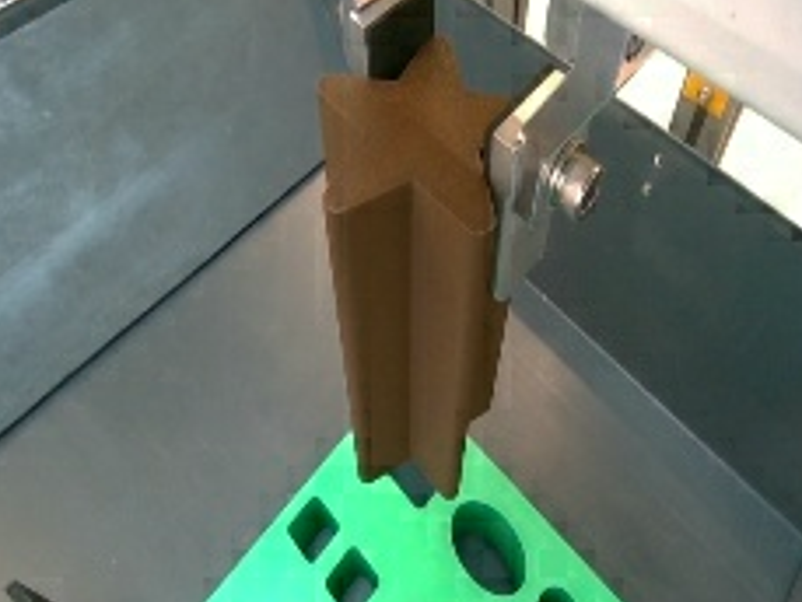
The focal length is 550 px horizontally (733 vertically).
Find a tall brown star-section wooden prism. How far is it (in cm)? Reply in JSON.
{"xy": [411, 215], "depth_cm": 11.9}
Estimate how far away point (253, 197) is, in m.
0.55
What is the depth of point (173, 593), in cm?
39.8
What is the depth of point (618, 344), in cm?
46.8
